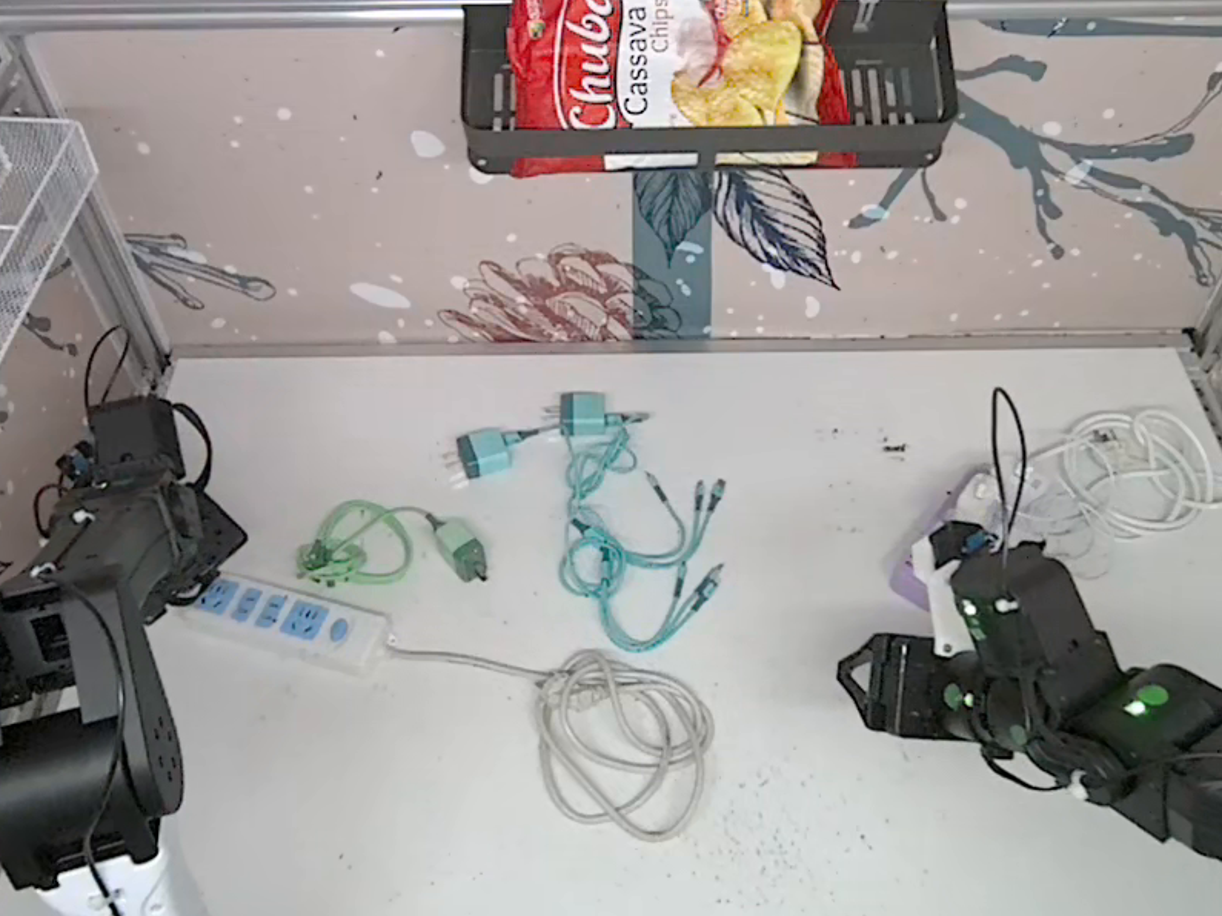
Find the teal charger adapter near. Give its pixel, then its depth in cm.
(481, 455), 111.8 cm
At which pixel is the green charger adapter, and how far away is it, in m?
(464, 554), 1.025 m
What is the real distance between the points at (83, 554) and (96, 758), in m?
0.133
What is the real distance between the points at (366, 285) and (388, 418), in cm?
16.2
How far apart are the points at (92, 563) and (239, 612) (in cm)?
43.3
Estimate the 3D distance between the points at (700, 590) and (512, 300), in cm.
41.7
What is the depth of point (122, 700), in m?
0.531
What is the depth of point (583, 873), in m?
0.870
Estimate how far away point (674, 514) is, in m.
1.100
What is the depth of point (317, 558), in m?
1.051
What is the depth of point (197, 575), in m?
0.920
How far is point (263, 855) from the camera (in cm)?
88.3
